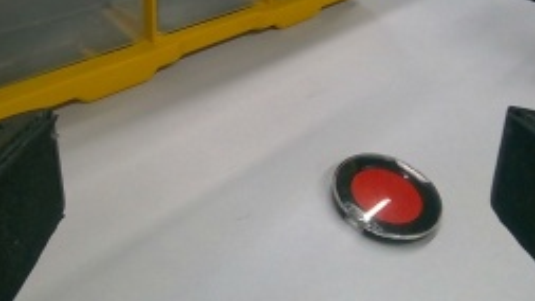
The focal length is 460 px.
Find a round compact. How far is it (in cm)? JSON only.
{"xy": [385, 196], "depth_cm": 25.9}
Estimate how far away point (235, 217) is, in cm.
25.0
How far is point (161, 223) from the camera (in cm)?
24.2
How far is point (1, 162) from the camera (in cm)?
7.0
